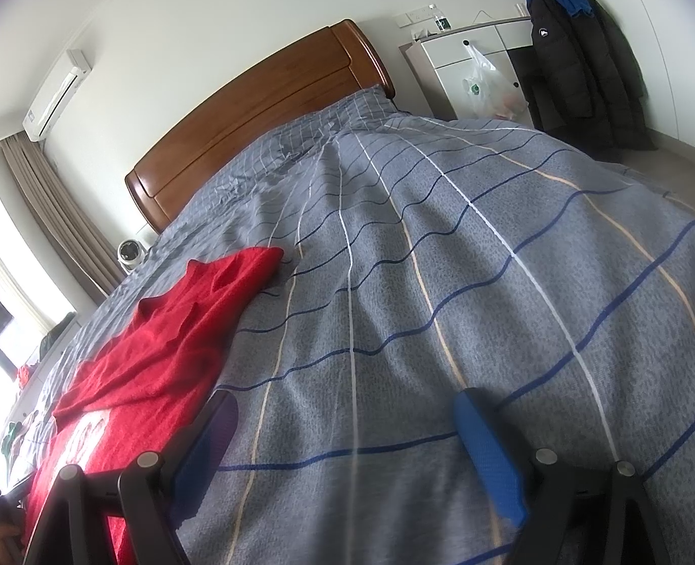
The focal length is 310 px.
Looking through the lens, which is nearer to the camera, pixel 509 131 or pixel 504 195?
pixel 504 195

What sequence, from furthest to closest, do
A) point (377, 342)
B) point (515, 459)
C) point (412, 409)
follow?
point (377, 342) → point (412, 409) → point (515, 459)

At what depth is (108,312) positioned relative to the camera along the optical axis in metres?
0.788

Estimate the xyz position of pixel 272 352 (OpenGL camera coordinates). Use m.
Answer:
(-0.044, -0.041, -0.178)

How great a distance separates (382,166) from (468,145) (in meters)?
0.097

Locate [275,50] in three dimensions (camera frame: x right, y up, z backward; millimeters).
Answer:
(-408, 1361, -1412)

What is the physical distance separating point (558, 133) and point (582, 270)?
1.851 meters

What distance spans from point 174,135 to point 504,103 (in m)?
1.869

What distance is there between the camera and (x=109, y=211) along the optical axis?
6.410 feet

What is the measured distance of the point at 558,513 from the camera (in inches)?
1.64

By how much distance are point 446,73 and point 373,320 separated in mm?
1463

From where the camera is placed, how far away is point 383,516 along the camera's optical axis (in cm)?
7.6

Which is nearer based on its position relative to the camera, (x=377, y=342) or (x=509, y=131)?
(x=377, y=342)

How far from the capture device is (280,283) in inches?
9.77

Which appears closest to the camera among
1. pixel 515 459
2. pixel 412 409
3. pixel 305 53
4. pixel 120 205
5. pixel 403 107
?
pixel 515 459

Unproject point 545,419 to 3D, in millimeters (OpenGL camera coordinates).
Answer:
(65, -43, -79)

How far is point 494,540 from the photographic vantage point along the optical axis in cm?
5.6

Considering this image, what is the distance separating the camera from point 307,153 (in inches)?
42.52

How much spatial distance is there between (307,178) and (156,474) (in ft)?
1.658

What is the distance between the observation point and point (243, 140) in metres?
1.601

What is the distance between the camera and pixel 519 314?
110mm

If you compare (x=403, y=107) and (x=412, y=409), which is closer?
(x=412, y=409)
